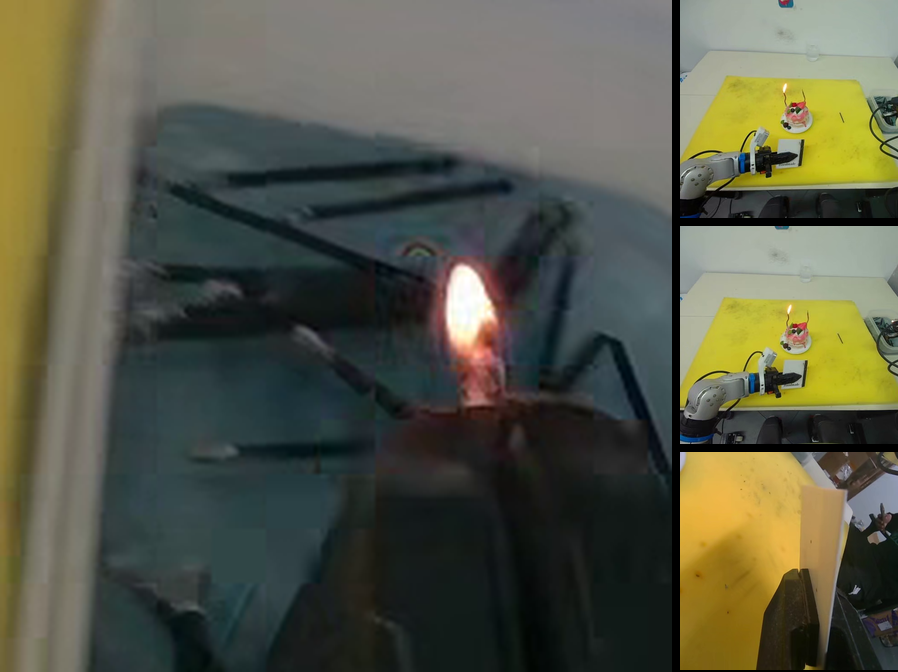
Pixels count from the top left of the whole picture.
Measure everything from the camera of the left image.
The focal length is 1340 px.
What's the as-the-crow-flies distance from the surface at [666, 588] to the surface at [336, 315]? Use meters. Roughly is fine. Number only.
0.17
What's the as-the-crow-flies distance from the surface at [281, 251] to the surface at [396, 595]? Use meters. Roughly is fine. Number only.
0.17
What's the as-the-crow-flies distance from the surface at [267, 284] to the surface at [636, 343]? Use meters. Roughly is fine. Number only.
0.08
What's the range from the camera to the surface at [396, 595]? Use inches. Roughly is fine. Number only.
3
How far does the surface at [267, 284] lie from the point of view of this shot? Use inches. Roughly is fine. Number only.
9
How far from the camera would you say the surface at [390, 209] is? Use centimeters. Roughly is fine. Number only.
26
